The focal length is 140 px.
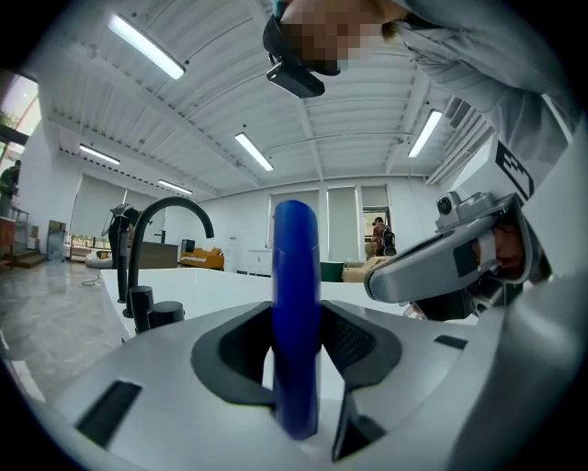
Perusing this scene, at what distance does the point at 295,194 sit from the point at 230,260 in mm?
2926

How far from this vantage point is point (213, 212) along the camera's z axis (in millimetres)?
4660

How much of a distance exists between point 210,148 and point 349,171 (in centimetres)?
348.7

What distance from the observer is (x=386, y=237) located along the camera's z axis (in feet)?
9.643

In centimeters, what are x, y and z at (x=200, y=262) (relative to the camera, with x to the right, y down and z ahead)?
(-297.8, 92.0, 391.3)

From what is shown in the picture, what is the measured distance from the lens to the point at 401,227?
3162 mm

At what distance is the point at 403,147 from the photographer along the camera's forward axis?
2319 mm

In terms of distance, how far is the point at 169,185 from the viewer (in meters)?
3.343

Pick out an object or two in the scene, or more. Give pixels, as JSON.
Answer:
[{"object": "bottle", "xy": [297, 313]}]

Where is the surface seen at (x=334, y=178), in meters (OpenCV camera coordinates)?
(1.150, -1.567, 3.639)

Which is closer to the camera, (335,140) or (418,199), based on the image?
(335,140)

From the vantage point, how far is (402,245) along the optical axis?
312.5 cm

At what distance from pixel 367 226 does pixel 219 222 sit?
4.755m

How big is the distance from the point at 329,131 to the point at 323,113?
441mm

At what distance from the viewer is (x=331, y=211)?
3.787 m

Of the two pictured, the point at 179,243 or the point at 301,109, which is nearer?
the point at 301,109

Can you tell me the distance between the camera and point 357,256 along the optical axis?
11.602 ft

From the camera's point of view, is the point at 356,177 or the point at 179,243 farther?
the point at 179,243
